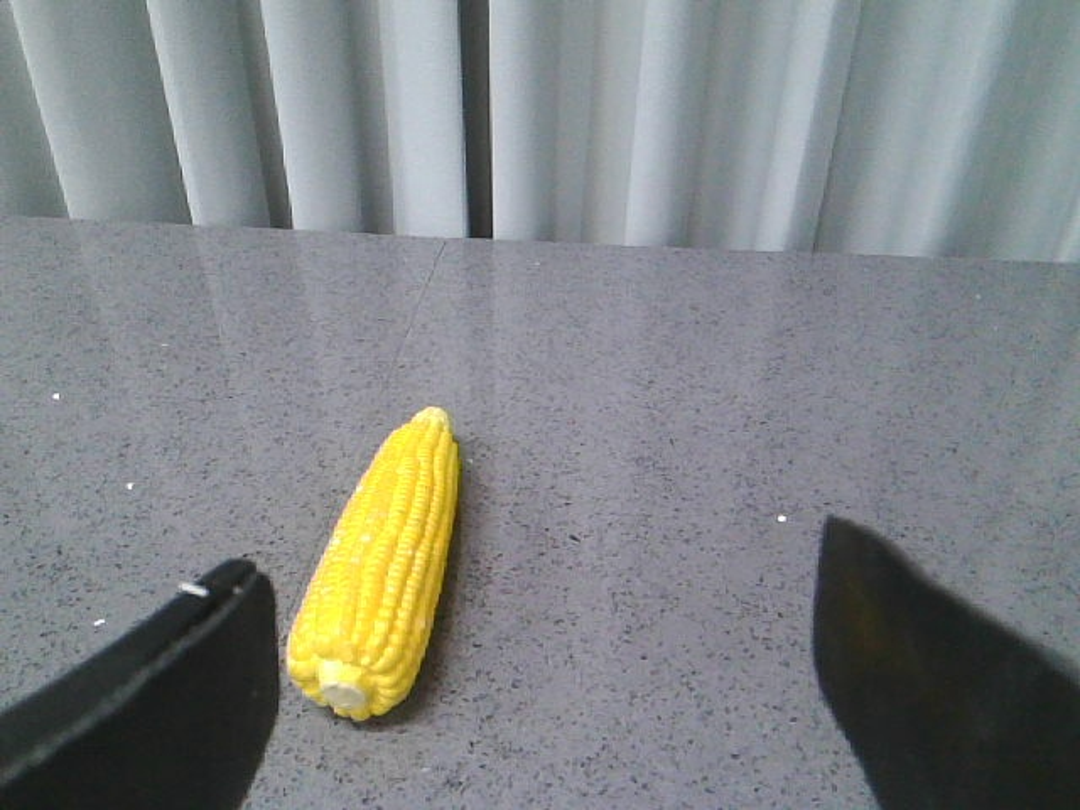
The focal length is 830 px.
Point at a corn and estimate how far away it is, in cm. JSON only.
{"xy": [361, 628], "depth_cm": 30.2}
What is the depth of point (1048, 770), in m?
0.07
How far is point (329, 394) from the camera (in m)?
0.51
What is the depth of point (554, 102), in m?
0.67
